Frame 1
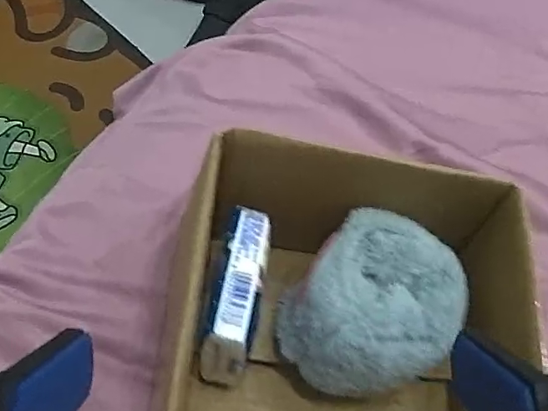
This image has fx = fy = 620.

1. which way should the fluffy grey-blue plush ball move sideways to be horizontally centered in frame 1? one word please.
Left
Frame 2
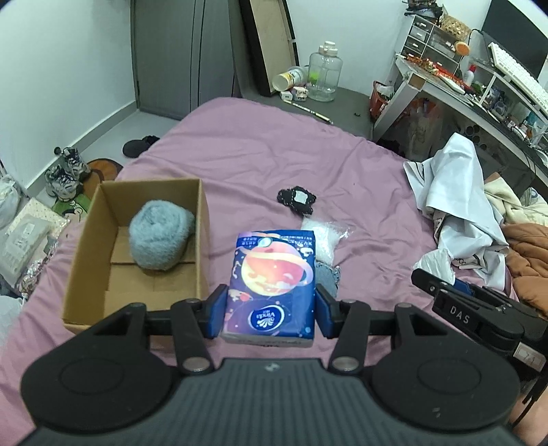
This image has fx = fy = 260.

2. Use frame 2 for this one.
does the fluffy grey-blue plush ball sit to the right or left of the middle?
Left
